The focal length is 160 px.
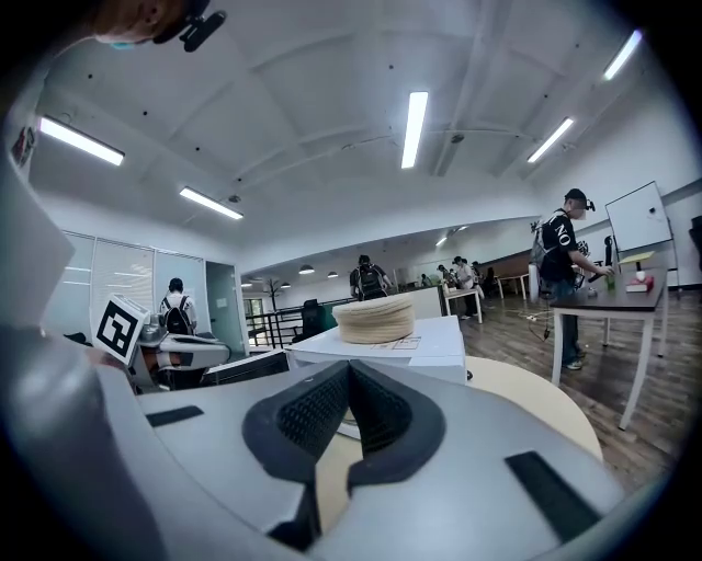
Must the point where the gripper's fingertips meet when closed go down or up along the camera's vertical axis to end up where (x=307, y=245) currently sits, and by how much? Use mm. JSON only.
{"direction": "up", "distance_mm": 781}

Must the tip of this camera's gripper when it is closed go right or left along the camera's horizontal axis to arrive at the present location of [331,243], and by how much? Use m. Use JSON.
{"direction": "left", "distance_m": 0.366}

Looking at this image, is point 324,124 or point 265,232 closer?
point 324,124

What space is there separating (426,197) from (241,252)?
480.6 centimetres

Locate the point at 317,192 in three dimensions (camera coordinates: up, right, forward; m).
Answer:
(2.079, -0.757, 3.730)

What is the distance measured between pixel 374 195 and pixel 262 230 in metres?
2.921

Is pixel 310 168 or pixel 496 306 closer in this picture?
pixel 310 168

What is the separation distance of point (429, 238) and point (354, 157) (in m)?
3.190

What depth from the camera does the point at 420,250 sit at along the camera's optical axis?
4.747 m

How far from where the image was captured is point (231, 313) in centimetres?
370.3

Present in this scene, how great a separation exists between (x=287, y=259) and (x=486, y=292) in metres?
6.009

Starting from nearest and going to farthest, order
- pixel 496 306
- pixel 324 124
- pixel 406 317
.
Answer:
pixel 406 317, pixel 324 124, pixel 496 306

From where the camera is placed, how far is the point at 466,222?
3.097 metres

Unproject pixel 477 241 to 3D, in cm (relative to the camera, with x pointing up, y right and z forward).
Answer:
(113.6, 403.2, 437.3)

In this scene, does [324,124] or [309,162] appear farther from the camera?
[309,162]

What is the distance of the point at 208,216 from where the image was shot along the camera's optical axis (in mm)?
3508

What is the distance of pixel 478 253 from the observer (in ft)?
14.275

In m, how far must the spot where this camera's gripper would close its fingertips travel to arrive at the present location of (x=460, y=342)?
0.264

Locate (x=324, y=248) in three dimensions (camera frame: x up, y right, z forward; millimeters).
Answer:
(657, -546, 3610)

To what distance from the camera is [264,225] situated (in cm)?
394.9

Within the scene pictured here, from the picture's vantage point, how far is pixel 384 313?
1.109 feet

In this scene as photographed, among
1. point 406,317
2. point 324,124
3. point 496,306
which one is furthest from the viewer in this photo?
point 496,306

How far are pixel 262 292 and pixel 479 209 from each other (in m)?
6.698

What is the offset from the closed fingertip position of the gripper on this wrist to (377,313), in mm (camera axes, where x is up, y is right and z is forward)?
(-23, 68, 234)

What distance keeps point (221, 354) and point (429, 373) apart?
307 mm

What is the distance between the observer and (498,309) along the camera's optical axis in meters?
3.488

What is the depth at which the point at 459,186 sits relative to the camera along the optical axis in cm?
315.4
